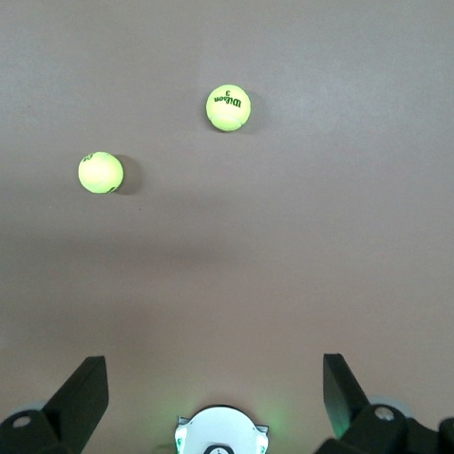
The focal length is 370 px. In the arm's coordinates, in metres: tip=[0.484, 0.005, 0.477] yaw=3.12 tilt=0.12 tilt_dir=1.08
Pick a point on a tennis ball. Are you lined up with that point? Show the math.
Tennis ball: pixel (228, 104)
Going straight down, the gripper lands at: (245, 200)
Error right in the picture ≈ -0.024 m
Error up in the picture ≈ 0.152 m
Picture right, in the arm's axes = (cos(yaw), sin(yaw)) = (cos(3.12), sin(3.12)) = (-1.000, 0.022)
Picture up, in the arm's axes = (-sin(yaw), cos(yaw)) = (-0.022, -1.000)
Move = error right × picture right + error up × picture up = -0.024 × (-1.000, 0.022) + 0.152 × (-0.022, -1.000) = (0.021, -0.153) m
Goal = tip + move = (0.484, 0.005) + (0.021, -0.153) = (0.505, -0.148) m
Distance to move = √(0.021² + (-0.153)²) = 0.154 m
Lined up (within 0.02 m)? 0.154 ≥ 0.02, so no
